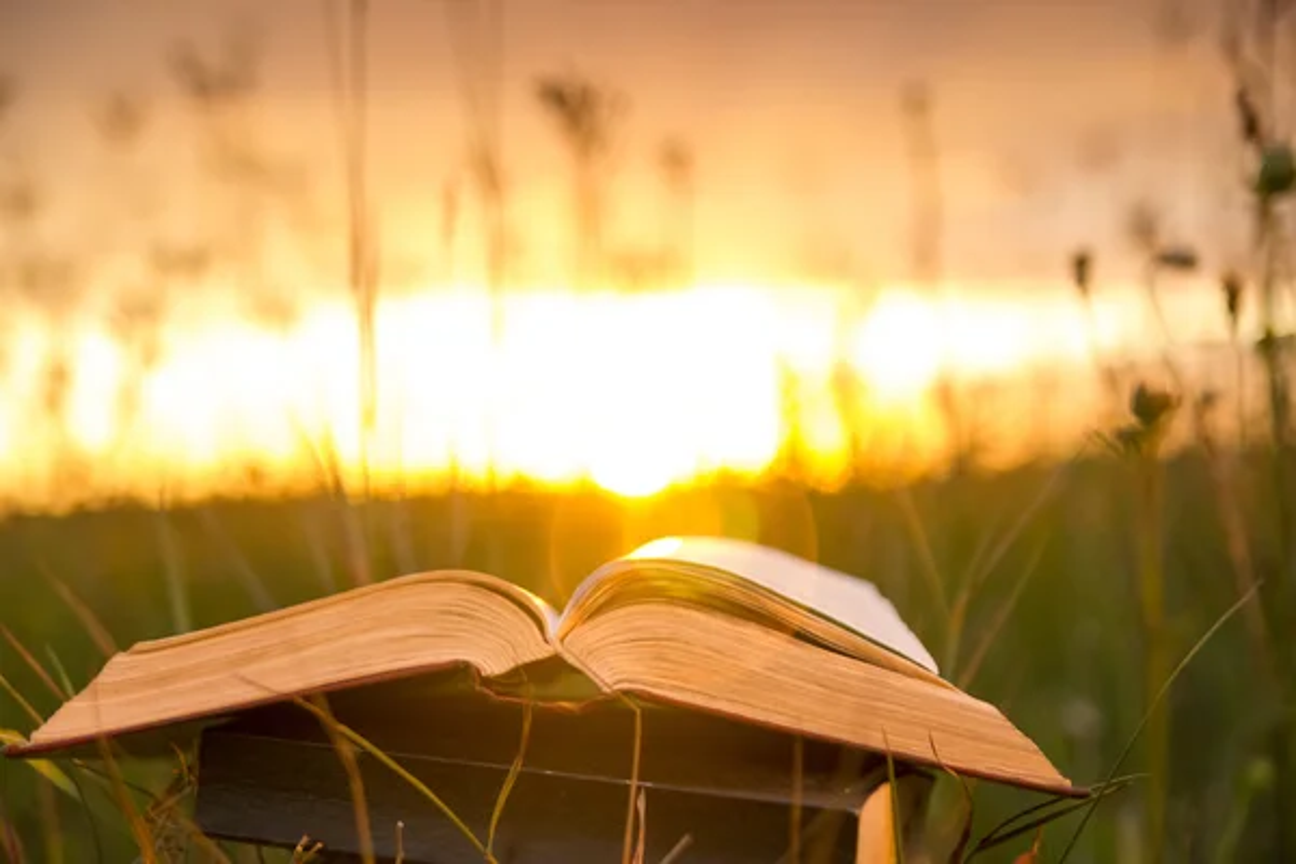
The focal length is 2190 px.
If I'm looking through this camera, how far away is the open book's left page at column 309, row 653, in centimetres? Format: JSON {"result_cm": 54.2}
